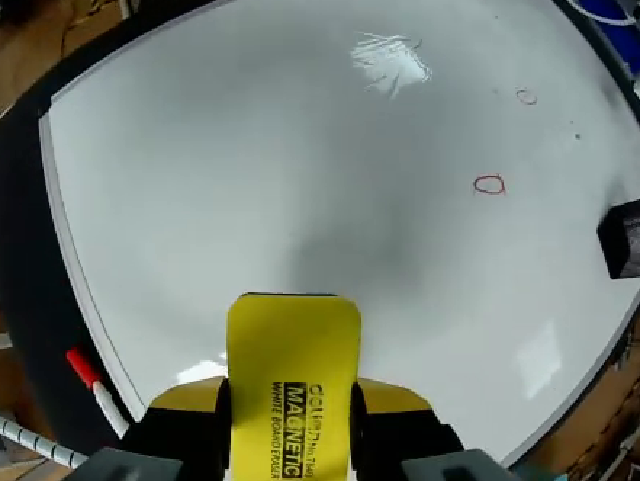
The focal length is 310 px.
far object the yellow eraser at <293, 390> vs pixel <499, 278>	pixel <499, 278>
camera depth of pixel <125, 275>	20.4 cm
depth reading for pixel <385, 196>	23.1 cm
